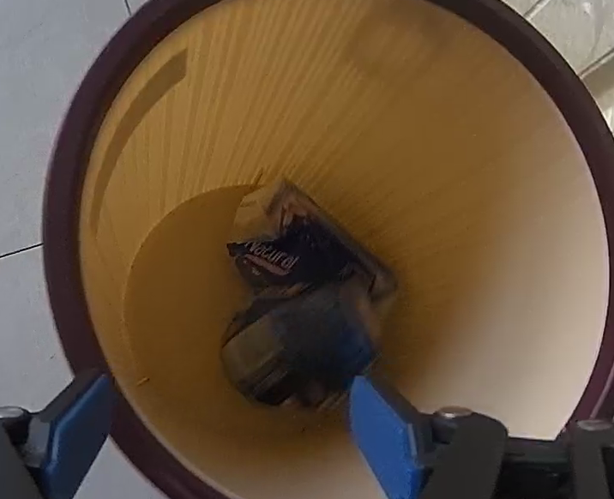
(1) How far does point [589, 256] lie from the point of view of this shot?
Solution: That's 276 mm.
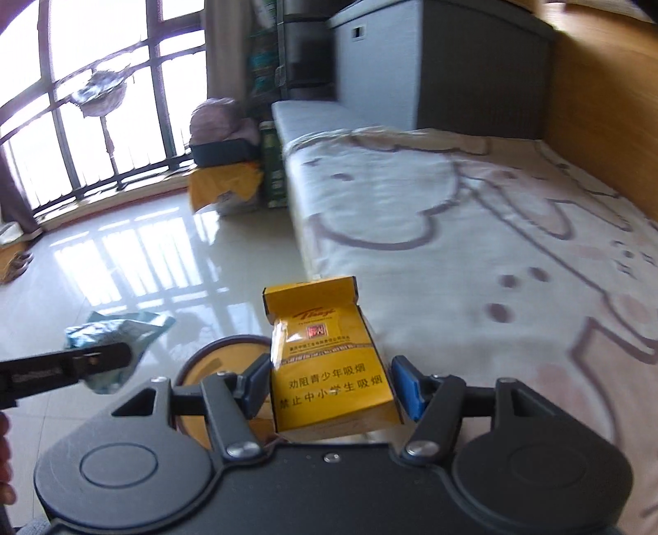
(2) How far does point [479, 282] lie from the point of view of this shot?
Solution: That's 232 mm.
